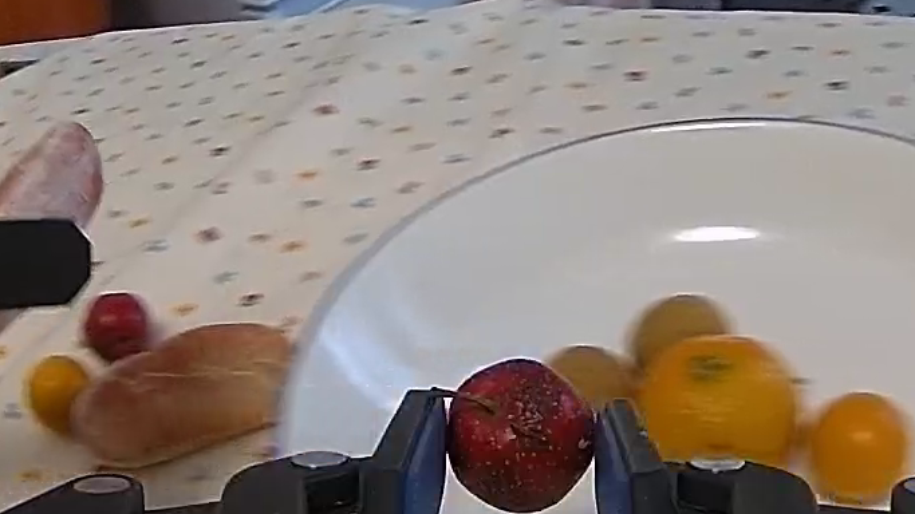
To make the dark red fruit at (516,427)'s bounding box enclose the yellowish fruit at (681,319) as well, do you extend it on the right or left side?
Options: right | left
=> right
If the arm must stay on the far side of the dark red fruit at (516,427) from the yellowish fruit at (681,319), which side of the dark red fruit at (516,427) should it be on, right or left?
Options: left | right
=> left
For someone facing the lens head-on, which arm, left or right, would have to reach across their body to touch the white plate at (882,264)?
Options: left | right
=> right
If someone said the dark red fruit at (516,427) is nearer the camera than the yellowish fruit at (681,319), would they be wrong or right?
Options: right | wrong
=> right
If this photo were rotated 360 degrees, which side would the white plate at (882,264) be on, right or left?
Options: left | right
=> right
